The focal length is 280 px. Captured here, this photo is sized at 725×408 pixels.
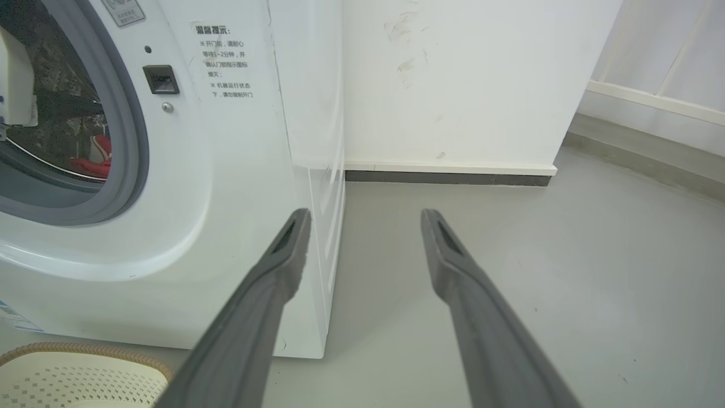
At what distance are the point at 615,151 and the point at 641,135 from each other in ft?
0.695

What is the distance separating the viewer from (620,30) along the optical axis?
103.1cm

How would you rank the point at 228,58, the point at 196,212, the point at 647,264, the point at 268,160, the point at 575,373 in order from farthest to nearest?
the point at 647,264
the point at 575,373
the point at 196,212
the point at 268,160
the point at 228,58

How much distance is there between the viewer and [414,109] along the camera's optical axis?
31.63 inches

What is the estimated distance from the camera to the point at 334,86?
0.530 m

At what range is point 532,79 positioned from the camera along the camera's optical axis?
72.9 cm

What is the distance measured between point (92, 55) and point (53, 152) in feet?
1.108

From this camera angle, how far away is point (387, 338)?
0.536m

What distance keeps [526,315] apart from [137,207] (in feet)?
2.250

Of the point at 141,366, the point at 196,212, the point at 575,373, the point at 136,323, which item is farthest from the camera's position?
the point at 575,373

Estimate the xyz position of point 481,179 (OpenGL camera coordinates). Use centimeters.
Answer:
(40.1, 7.3, -92.0)

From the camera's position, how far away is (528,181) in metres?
0.915

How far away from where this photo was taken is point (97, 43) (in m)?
0.200

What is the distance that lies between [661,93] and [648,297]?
0.939 metres

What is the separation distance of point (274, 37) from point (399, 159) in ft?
2.441

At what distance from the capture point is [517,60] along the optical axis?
0.705 m

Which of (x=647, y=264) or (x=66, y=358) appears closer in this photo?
(x=66, y=358)

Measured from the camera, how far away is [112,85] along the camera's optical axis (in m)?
0.218

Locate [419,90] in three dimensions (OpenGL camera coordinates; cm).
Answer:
(16.5, 30.8, -77.1)

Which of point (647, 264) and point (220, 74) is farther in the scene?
point (647, 264)

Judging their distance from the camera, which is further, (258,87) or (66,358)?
(66,358)

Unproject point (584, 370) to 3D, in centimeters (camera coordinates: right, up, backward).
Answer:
(40.4, -30.6, -48.1)

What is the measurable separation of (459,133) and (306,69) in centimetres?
66.2
